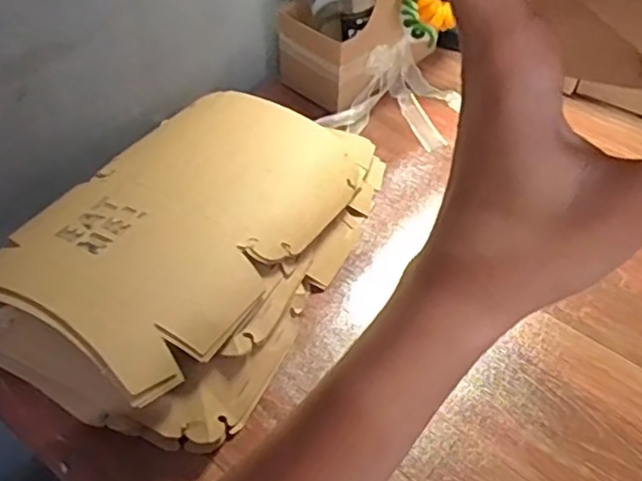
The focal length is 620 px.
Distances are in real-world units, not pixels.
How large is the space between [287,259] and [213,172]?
0.329ft

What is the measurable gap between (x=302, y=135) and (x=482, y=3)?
1.284ft

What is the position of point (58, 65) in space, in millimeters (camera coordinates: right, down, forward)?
(-221, -147, 513)

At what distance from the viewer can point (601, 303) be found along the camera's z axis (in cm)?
49.9

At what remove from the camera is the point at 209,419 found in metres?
0.422

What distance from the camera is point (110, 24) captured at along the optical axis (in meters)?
0.516

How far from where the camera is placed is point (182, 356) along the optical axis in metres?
0.427

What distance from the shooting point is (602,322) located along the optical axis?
1.599 feet

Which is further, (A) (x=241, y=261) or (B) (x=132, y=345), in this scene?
(A) (x=241, y=261)

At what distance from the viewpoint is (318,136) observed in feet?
1.889

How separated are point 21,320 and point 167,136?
0.221 metres

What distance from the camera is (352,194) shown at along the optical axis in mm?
560

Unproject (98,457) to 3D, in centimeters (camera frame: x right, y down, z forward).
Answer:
(-16.0, 15.6, 44.0)

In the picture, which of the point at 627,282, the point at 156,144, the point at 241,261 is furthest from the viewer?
the point at 156,144

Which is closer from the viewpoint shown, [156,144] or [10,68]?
[10,68]

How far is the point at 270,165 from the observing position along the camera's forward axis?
538 mm

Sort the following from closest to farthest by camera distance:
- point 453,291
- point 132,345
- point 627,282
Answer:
point 453,291
point 132,345
point 627,282

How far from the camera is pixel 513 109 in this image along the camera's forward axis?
0.607 feet

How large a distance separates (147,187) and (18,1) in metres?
0.163

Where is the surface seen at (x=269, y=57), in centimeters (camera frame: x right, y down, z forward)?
(-6.0, -21.1, 70.7)

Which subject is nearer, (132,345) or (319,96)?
(132,345)

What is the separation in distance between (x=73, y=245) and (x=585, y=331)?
40.0 cm

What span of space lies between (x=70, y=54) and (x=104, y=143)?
0.104 meters
